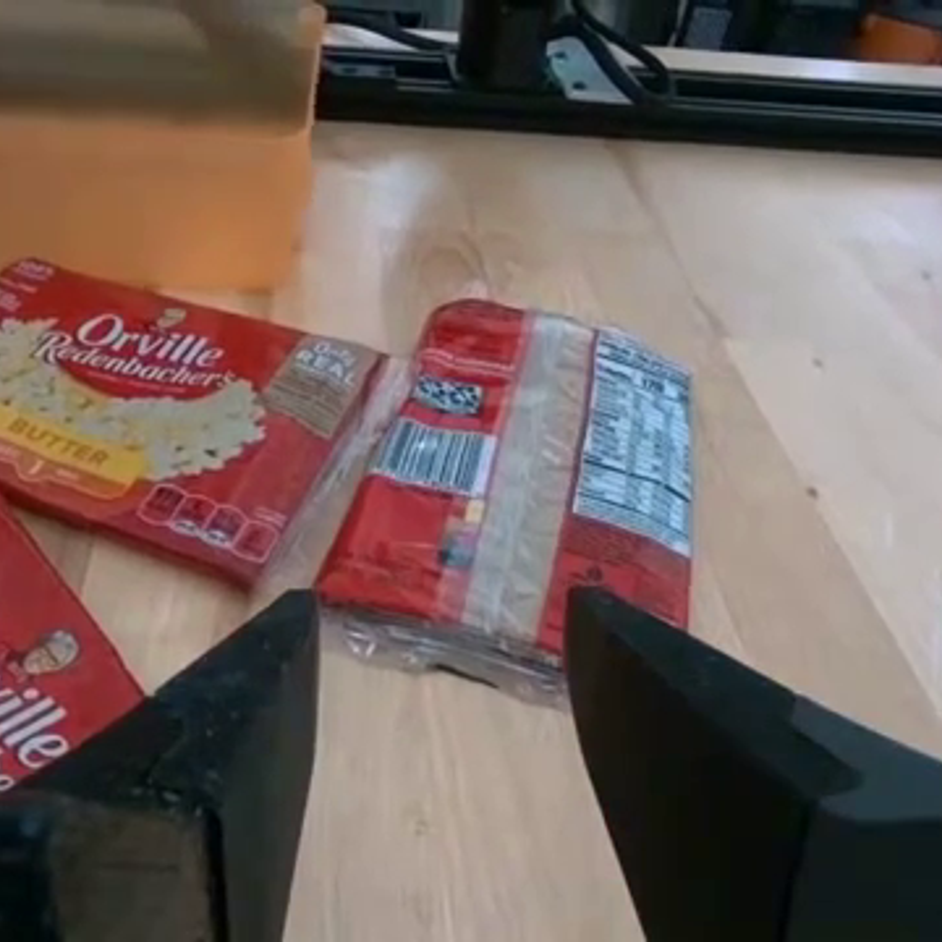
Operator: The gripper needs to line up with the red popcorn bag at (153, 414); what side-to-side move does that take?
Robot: It's 7.7cm left.
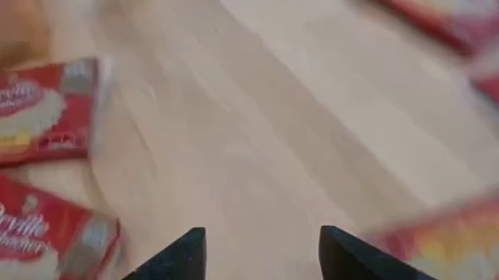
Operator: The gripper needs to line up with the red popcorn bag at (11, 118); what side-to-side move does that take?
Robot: It's 19.4cm left.
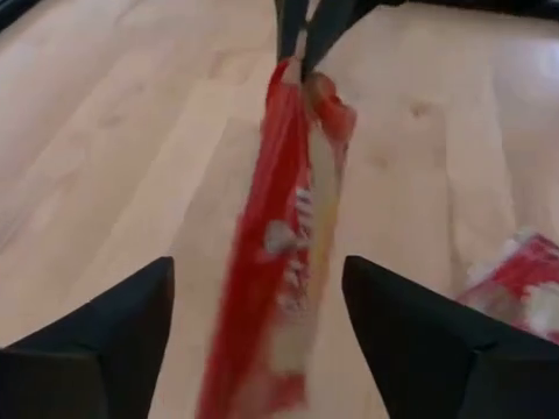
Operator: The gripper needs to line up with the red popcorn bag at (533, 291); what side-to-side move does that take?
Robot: It's 17.8cm right.
